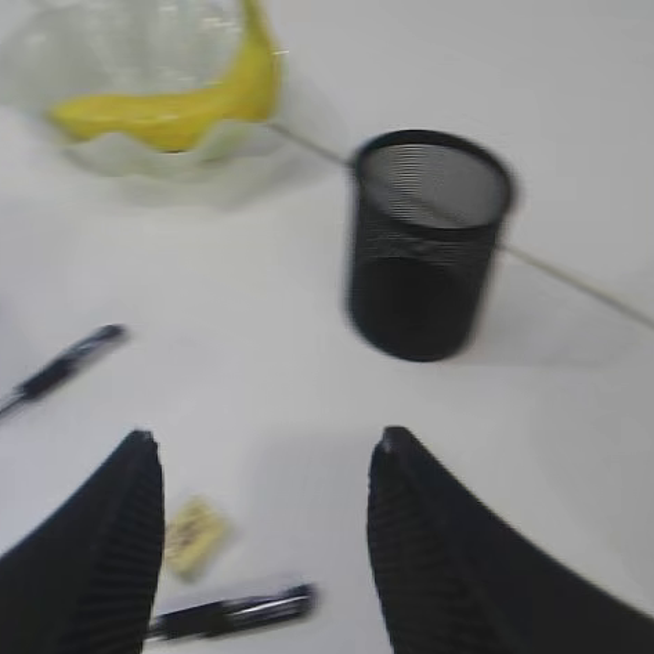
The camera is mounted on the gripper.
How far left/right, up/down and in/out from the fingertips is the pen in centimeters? 1.1 left, 16.7 down, 11.2 forward
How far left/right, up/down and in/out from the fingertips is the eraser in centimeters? 2.9 left, 15.0 down, 14.0 forward
